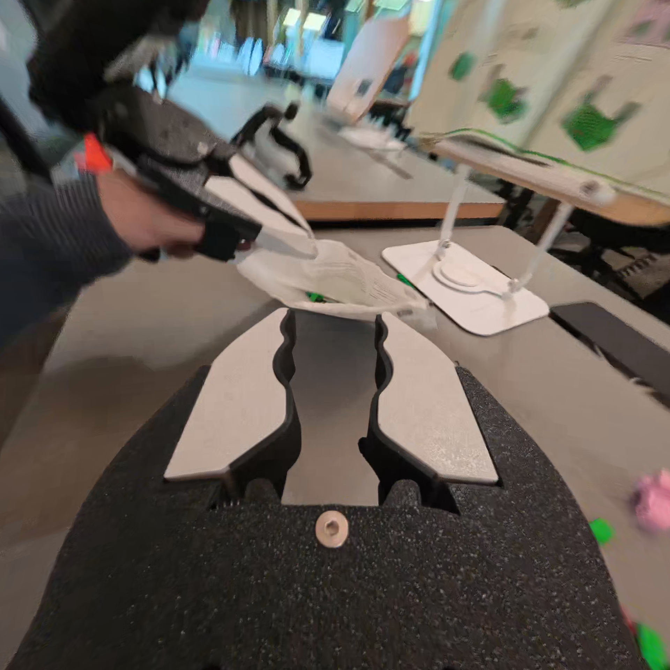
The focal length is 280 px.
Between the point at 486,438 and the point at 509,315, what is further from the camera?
the point at 509,315

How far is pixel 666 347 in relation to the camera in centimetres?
37.2

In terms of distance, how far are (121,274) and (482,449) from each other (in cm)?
43.3

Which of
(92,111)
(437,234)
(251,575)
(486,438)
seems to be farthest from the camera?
(437,234)

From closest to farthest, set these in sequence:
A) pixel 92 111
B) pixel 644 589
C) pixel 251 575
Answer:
pixel 251 575 < pixel 92 111 < pixel 644 589

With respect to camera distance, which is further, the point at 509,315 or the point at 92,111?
the point at 509,315

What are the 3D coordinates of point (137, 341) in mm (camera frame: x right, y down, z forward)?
(-199, 7, 283)

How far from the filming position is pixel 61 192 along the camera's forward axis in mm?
170

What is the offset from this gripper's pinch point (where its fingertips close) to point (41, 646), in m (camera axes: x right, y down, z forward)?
(-0.042, 0.054, -0.103)

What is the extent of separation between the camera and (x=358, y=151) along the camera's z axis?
0.799 meters

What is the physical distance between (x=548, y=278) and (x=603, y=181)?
10.08 inches

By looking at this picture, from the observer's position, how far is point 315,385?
0.270 metres

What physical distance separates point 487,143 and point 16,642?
1.722ft

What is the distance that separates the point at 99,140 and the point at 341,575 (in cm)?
23.8

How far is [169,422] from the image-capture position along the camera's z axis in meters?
0.072

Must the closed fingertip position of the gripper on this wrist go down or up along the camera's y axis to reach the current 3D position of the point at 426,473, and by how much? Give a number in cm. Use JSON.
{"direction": "down", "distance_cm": 4.1}

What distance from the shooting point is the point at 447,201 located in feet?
1.846

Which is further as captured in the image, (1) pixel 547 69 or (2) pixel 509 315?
(2) pixel 509 315

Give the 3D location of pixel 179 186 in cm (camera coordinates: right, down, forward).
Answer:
(-8.8, -8.5, 16.0)

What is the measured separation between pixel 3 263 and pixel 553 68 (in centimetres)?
46.6

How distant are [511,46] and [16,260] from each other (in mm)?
445

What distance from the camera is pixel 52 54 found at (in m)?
0.139

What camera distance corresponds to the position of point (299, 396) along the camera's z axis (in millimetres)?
258

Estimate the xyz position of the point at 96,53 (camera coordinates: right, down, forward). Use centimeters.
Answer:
(-11.8, -13.9, 13.9)

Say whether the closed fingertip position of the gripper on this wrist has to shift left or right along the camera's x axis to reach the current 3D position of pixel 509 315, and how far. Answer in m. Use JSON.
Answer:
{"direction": "right", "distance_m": 0.236}

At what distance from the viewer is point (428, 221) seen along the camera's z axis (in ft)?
1.937

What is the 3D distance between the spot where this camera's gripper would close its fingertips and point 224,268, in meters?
0.303
